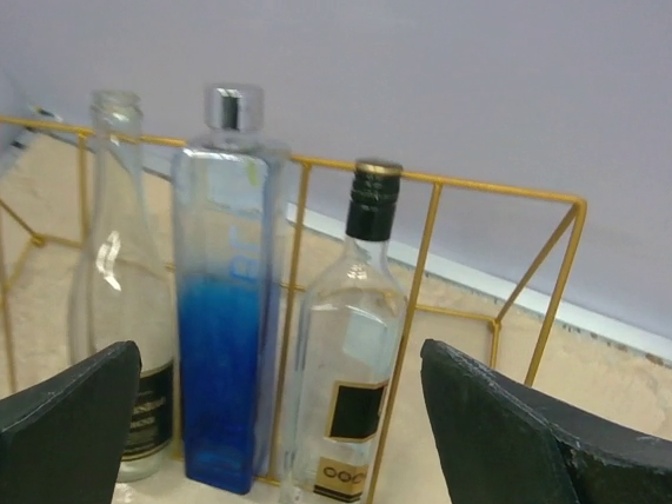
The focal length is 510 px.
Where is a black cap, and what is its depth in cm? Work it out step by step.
Pixel: (378, 173)
Edge pixels: (366, 241), (380, 160)
Size in the image = √((380 - 366)² + (241 - 160)²) = 82 px
True size ≈ 4.9 cm
Distance = focal length · true size / size in the image = 510 · 4.9 / 82 = 30.5 cm
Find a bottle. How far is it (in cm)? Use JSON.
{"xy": [230, 191], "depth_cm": 29.8}
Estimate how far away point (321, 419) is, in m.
0.35
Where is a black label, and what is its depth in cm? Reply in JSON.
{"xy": [150, 435], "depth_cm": 40.5}
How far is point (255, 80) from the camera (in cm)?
44.7
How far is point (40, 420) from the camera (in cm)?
9.3
